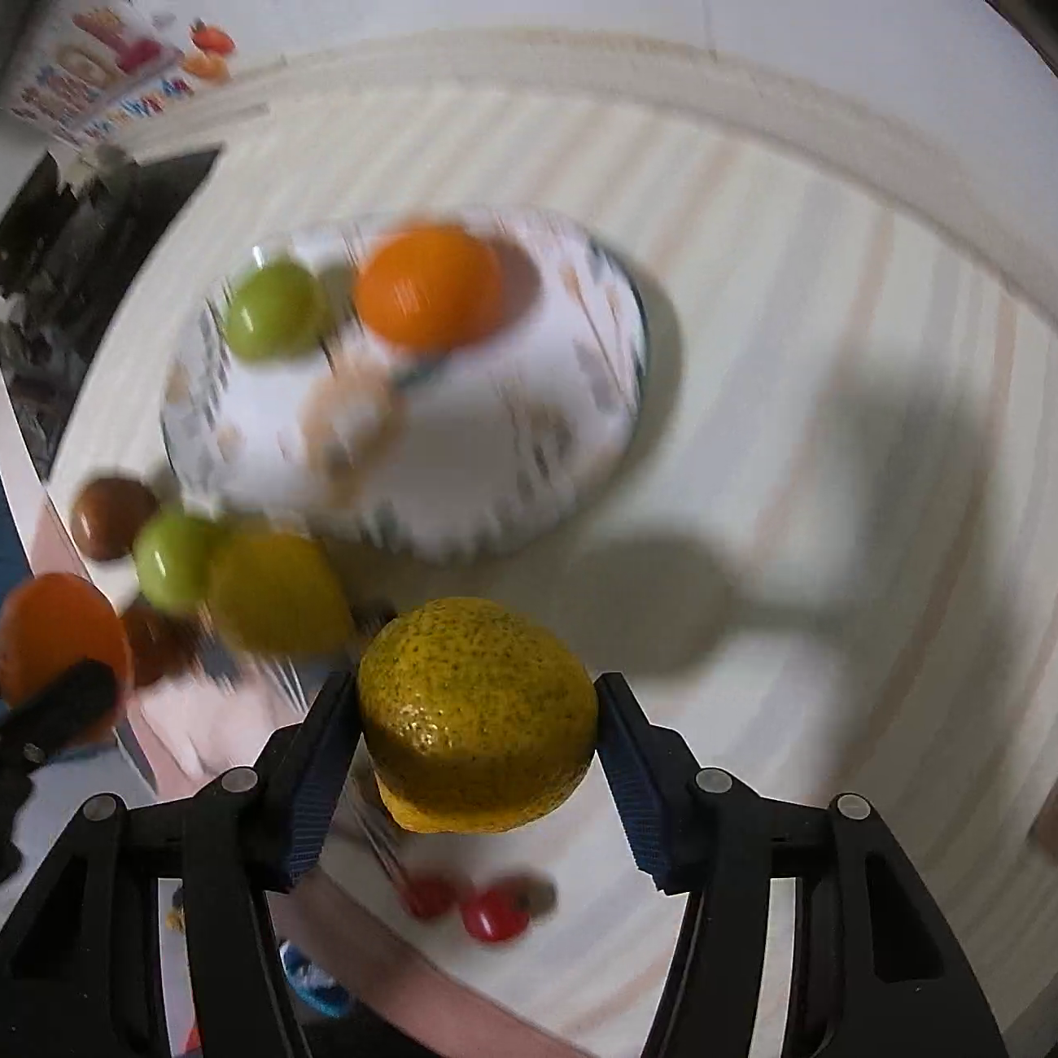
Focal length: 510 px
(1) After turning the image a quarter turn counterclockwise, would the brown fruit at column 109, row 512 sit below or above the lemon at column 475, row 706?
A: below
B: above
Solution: A
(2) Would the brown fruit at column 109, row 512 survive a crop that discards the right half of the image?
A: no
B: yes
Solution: B
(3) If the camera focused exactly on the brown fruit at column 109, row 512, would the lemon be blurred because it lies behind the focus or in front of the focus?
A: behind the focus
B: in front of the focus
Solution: B
